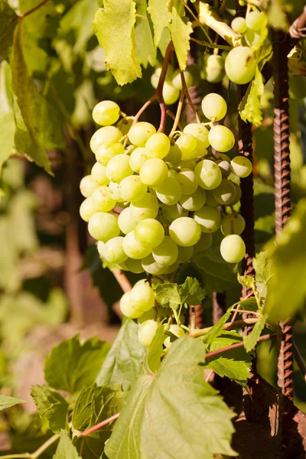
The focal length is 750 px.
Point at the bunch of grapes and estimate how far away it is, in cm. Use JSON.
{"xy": [162, 199], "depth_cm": 50.9}
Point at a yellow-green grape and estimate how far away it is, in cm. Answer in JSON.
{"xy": [185, 231], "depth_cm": 50.6}
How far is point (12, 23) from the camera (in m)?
0.645
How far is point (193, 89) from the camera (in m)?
0.608
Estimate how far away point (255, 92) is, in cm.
46.3
